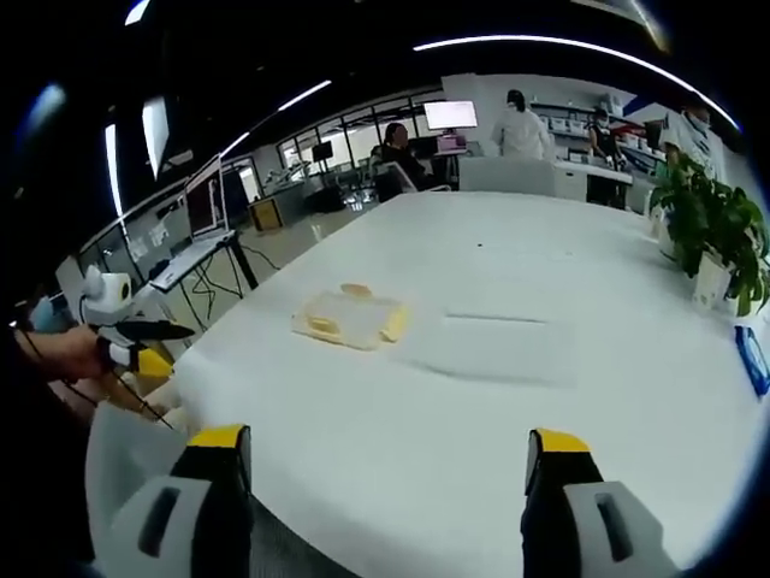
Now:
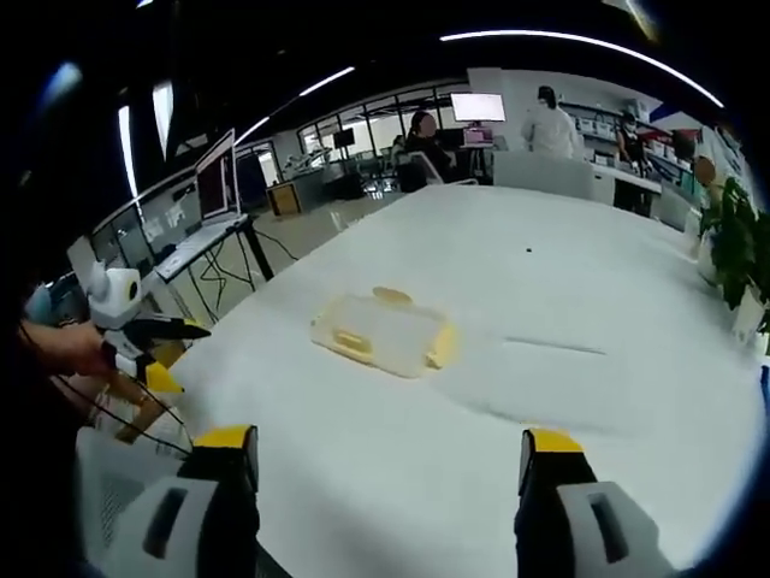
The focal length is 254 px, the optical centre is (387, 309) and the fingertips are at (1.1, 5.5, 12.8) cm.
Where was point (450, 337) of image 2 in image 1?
[402, 317]
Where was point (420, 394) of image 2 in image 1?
[377, 362]
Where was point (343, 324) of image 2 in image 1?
[316, 314]
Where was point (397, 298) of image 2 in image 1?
[360, 291]
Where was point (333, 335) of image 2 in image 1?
[309, 322]
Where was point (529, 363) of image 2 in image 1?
[472, 333]
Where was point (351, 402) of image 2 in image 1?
[322, 372]
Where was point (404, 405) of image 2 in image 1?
[364, 370]
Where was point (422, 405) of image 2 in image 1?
[379, 369]
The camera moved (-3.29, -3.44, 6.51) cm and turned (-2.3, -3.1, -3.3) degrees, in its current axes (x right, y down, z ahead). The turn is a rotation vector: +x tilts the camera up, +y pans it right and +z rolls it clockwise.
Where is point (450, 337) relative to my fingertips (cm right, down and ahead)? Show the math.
In image 1: (402, 317)
Lens distortion: small
Corrected for the turn = (402, 317) rotated by (2.3, 3.1, 3.3) degrees = (416, 308)
Shift in x = 416 − 450 = -34 px
Pixels from centre = 416 − 387 = 29 px
Depth = (focal length × move right − pixels from centre × move ahead) ÷ shift = (254 × (-3.29) − 29 × 6.51) ÷ (-34) = (-835.66 − 188.79) ÷ (-34) = -1024.45 ÷ (-34) = 30.1 cm
Right of the camera ≈ 7.6 cm
Down from the camera ≈ 3.4 cm
Offset = (right, down, depth) − fingertips = (7.6, 3.4, 30.1) − (1.1, 5.5, 12.8) = (6.5, -2.1, 17.3) cm
Between the fingers? no
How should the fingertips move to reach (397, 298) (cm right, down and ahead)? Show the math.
In image 1: (360, 291)
Lens distortion: small
Corrected for the turn = (360, 291) rotated by (2.3, 3.1, 3.3) degrees = (375, 280)
Shift in x = 375 − 397 = -22 px
Pixels from centre = 375 − 387 = -12 px
Depth = (focal length × move right − pixels from centre × move ahead) ÷ shift = (254 × (-3.29) − (-12) × 6.51) ÷ (-22) = (-835.66 − (-78.12)) ÷ (-22) = -757.54 ÷ (-22) = 34.4 cm
Right of the camera = (x − centre x) × depth ÷ focal length = (397 − 387) × 34.4 ÷ 254 = 1.4 cm
Down from the camera = (y − centre y) × depth ÷ focal length = (298 − 309) × 34.4 ÷ 254 = -1.5 cm
Offset = (right, down, depth) − fingertips = (1.4, -1.5, 34.4) − (1.1, 5.5, 12.8) = (0.3, -7.0, 21.6) cm
Between the fingers? no
